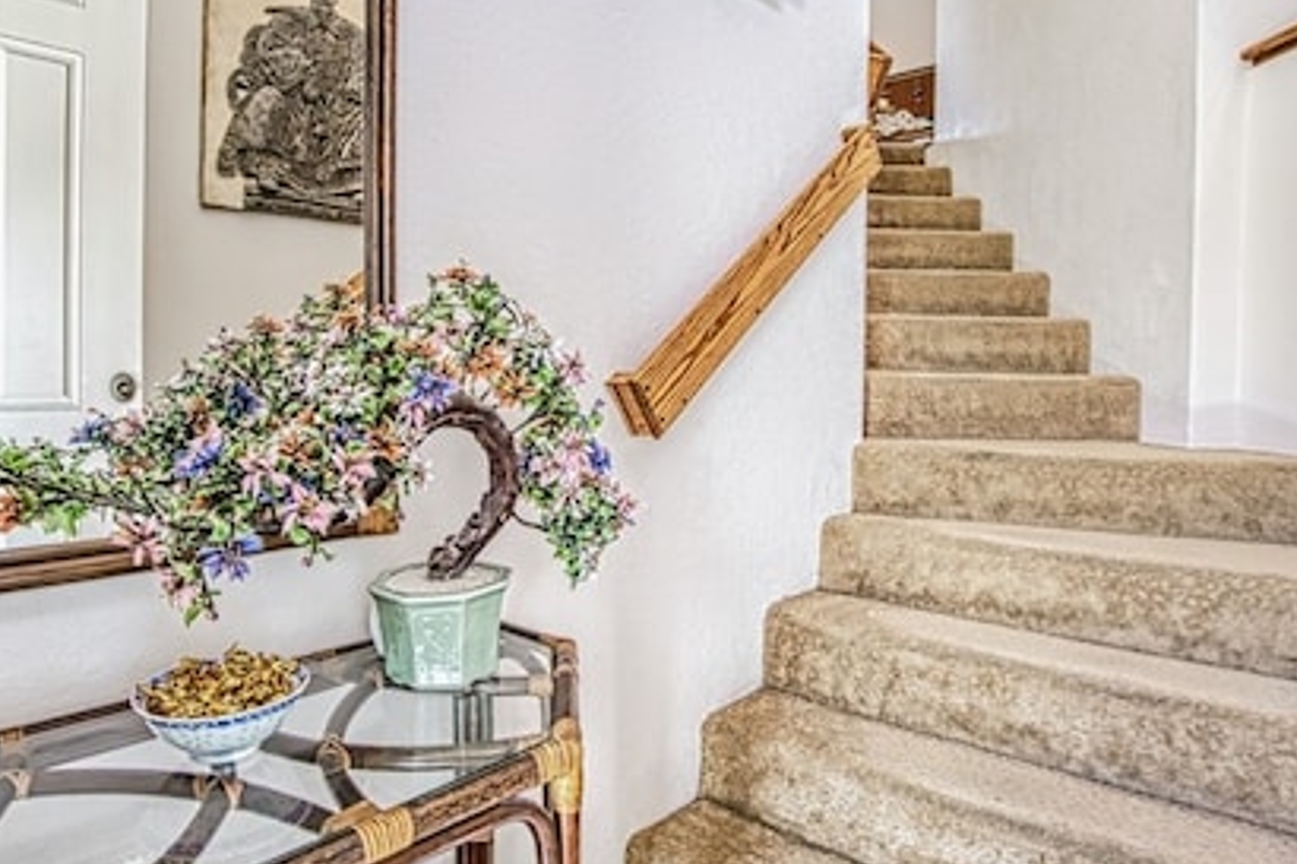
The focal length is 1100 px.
Between the glass table top at (131,808) and the carpeted stair tread at (1168,726), which is nearer the lens?
The glass table top.
teleop here, will the green ceramic pot at (441,625) fit between the pads at 7 cm open? True or false?
false
I need the width of the decorative bowl at (219,729).
Looks like 12.4 cm.
how far is it the decorative bowl at (219,729) to the carpeted stair tread at (1168,726)
134.3 cm or so.
please estimate depth for the flower arrangement at (317,438)
Looks like 100.7 cm.
